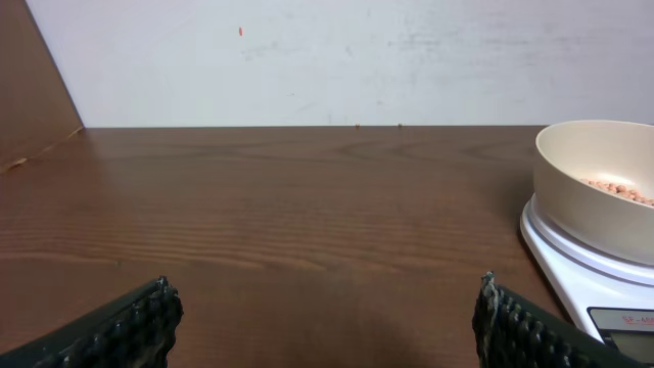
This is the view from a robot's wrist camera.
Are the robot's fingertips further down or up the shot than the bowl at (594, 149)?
down
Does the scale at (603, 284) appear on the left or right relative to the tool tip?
right
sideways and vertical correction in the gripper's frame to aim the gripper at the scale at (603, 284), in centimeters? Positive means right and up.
(22.0, -11.6)
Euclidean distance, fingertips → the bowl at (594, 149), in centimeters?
37.8
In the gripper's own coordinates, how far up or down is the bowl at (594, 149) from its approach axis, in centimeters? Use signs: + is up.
-4.7
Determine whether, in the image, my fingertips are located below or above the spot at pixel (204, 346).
above
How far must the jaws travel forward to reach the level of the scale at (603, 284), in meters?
0.131
